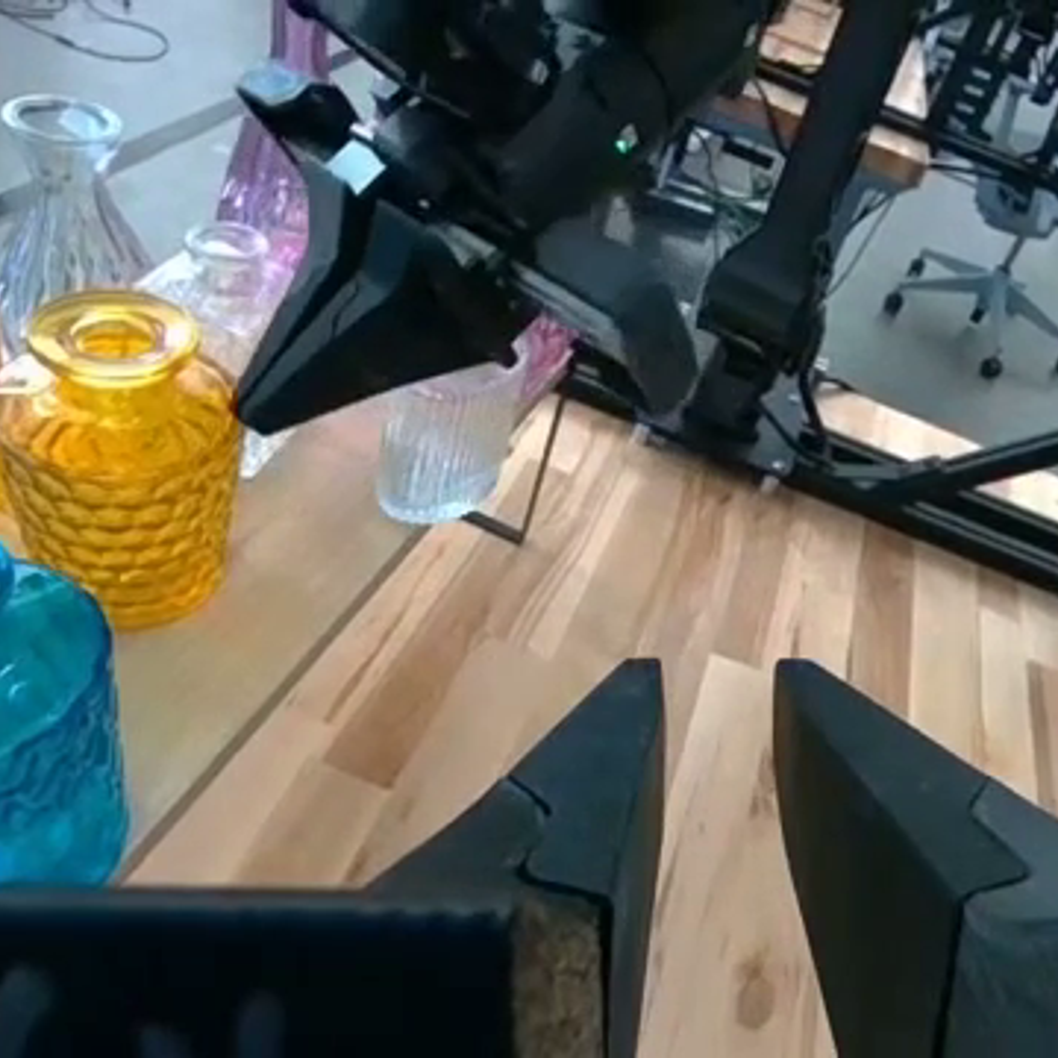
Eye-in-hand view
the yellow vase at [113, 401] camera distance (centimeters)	26.8
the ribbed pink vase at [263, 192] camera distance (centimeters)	45.4
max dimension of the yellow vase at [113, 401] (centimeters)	10.9
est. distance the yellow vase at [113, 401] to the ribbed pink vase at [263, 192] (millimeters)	227
